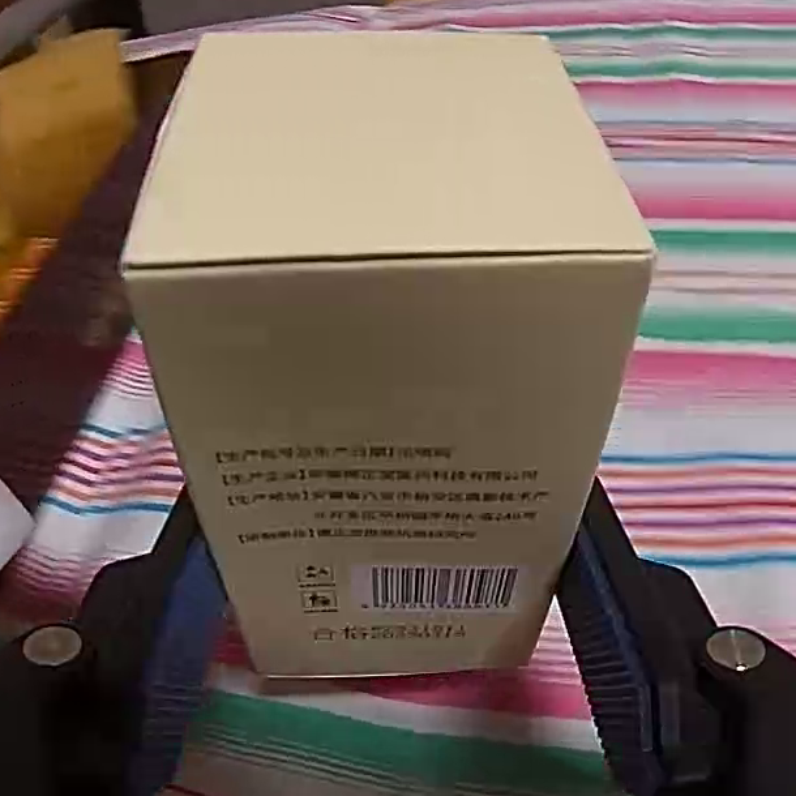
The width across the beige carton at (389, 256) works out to 0.048 m.
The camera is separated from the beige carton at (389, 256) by 0.070 m.
